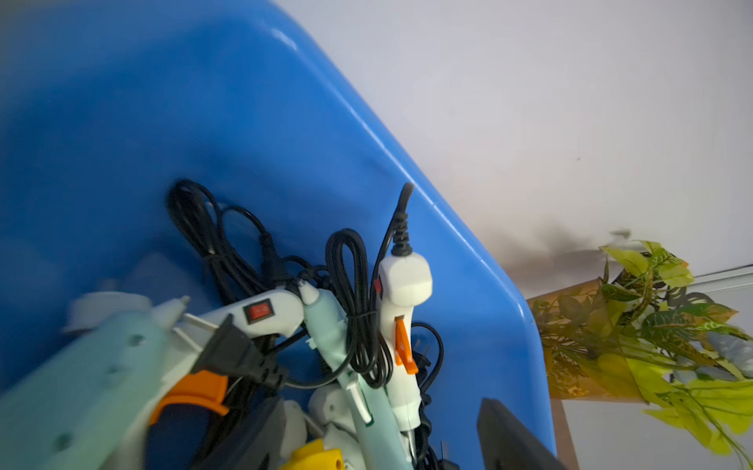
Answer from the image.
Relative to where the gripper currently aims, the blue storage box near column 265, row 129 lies 6.6 centimeters to the left and 7.9 centimeters up.
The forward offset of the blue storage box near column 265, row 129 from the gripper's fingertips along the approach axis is 10.9 centimeters.
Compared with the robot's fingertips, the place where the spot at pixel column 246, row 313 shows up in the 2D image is higher.
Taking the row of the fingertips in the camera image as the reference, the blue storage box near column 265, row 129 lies above it.
